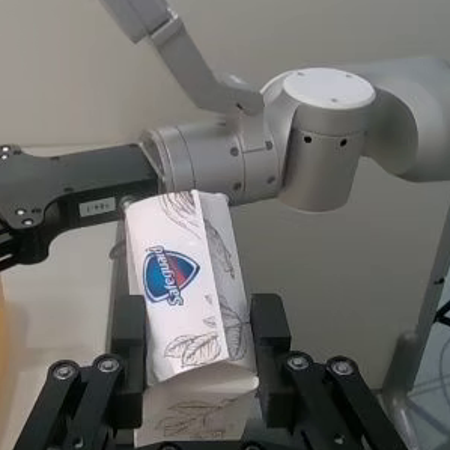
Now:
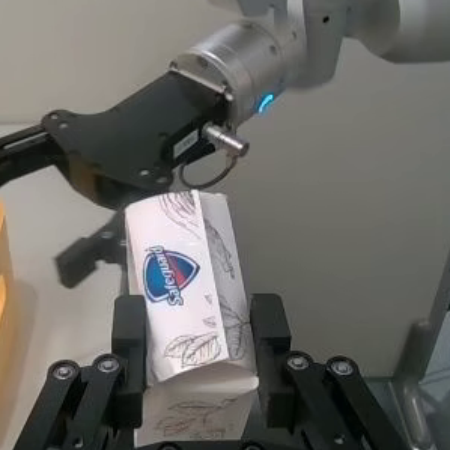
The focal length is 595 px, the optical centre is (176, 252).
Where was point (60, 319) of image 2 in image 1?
[51, 341]
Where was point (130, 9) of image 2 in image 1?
[115, 36]
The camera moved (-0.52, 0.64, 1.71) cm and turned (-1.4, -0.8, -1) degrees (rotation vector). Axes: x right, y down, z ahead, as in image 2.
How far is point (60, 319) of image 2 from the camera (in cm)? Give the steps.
In image 1: (51, 341)
Lens distortion: small
Corrected for the turn = (51, 341) rotated by (1.4, 0.8, 1) degrees = (59, 324)
Shift in y = 324 - 319 = 5 px, too small to triangulate
Depth by eye: about 55.3 cm
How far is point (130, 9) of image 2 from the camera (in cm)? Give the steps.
In image 1: (115, 36)
Lens distortion: small
Corrected for the turn = (115, 36) rotated by (1.4, 0.8, 1) degrees = (127, 19)
Shift in y = 19 - 9 = 10 px
Pixels from centre = 19 - 252 = -233 px
Depth = (focal length * move down - pixels from centre * move ahead) / shift = (595 * 0.64 - (-233) * 1.71) / 10 = (380.8 - (-398.43)) / 10 = 779.23 / 10 = 77.9 cm
